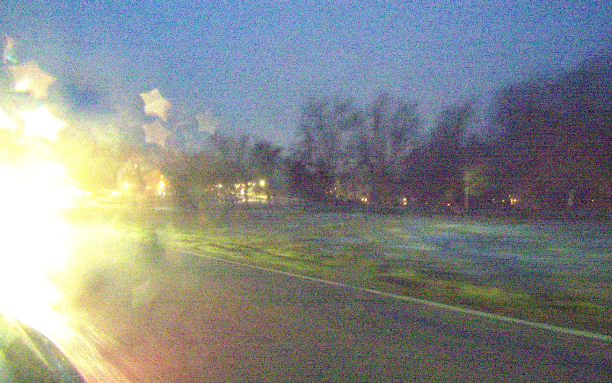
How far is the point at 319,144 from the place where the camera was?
95.5ft

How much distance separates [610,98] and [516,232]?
969cm

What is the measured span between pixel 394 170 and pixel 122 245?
69.4 feet

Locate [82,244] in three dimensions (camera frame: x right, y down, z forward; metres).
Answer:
(-7.29, 1.75, 10.60)

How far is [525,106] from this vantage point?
12389 mm

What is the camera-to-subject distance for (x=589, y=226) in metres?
12.1

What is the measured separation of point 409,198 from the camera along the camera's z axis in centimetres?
7349

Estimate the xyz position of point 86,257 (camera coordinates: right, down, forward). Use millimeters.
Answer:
(-5549, 1666, 8210)

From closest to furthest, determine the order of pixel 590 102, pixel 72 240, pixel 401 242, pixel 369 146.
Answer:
pixel 401 242, pixel 72 240, pixel 590 102, pixel 369 146

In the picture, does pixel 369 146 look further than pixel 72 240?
Yes

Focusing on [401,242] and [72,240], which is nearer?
[401,242]

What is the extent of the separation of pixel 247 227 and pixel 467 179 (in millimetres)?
18829

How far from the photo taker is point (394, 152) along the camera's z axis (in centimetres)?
2673

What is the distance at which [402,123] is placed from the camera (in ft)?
86.3

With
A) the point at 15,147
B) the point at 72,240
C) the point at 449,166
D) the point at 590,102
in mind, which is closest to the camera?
the point at 72,240

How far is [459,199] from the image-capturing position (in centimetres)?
7117

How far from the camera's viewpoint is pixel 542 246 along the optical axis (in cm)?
735

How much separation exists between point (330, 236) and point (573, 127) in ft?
52.0

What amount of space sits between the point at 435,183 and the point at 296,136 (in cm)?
2355

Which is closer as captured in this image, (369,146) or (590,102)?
(590,102)

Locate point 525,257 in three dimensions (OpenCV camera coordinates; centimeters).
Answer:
(447, 129, 634)

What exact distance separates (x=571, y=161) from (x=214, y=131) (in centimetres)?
3111

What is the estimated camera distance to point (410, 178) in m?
27.1
